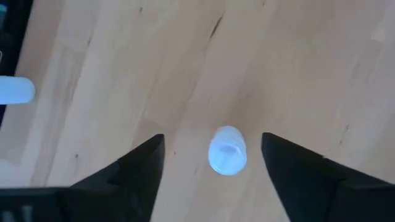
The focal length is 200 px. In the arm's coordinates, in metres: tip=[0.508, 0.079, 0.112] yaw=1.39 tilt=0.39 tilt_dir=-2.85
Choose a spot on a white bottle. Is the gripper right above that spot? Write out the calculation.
White bottle: at (227, 150)
Spot straight below the gripper: (225, 124)
Gap right in the image ≈ 0.005 m
Gap up in the image ≈ -0.015 m
Image right, in the arm's axes = (cos(yaw), sin(yaw)) = (cos(1.39), sin(1.39)) = (0.180, 0.984)
Image up, in the arm's axes = (-sin(yaw), cos(yaw)) = (-0.984, 0.180)
Move = gap right × image right + gap up × image up = 0.005 × (0.180, 0.984) + (-0.015) × (-0.984, 0.180) = (0.016, 0.002) m
Goal = tip + move = (0.508, 0.079) + (0.016, 0.002) = (0.524, 0.081) m
Distance to move = √(0.016² + 0.002²) = 0.016 m
Lined up (within 0.02 m)? 0.016 < 0.02, so yes
